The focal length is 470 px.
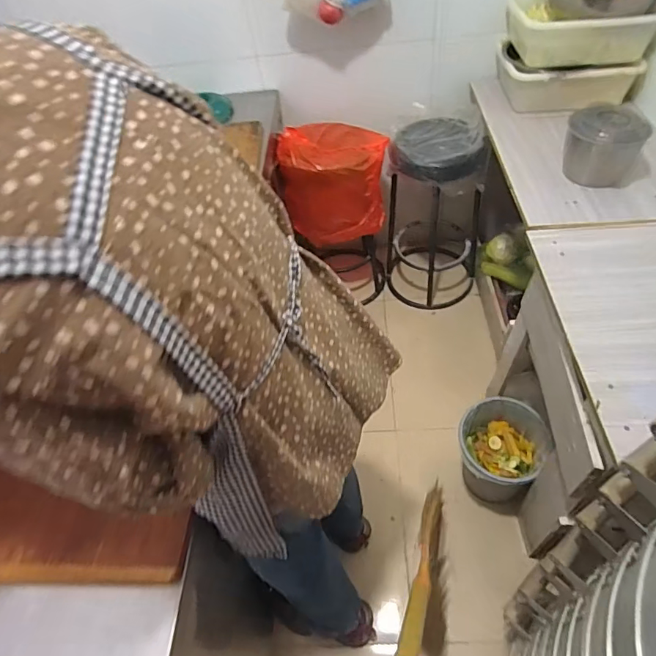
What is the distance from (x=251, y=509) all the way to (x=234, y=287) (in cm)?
39.5

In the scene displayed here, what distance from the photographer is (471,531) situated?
142.4cm

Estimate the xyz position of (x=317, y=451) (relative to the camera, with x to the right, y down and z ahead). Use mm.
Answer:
(-15, 177, 684)

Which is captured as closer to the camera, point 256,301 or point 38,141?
point 38,141

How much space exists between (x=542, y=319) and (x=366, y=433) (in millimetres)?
761

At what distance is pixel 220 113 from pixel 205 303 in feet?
4.508

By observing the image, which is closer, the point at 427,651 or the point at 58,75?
the point at 58,75

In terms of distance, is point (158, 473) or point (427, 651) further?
point (427, 651)

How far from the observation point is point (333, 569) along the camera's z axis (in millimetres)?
1071

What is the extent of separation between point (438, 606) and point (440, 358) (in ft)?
3.059

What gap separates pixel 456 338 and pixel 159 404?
1.606 meters

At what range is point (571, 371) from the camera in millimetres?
903

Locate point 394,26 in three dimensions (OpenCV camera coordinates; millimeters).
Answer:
(226, -1025, 1516)

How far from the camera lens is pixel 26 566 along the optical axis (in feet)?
2.329

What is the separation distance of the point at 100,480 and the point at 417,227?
1857 millimetres

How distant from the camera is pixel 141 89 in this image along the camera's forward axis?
1.414 ft

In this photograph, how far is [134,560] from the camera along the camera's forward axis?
0.696 m

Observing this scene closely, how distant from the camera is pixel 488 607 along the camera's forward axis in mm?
1350

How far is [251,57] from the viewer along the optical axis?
164.3 centimetres

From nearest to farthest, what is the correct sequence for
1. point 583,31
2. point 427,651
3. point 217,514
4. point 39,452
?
point 39,452 → point 217,514 → point 427,651 → point 583,31

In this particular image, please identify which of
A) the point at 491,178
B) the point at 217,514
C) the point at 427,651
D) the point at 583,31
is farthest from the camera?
the point at 491,178

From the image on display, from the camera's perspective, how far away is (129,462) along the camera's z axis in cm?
47.0

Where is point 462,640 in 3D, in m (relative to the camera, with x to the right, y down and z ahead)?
(0.363, 0.837, 1.286)
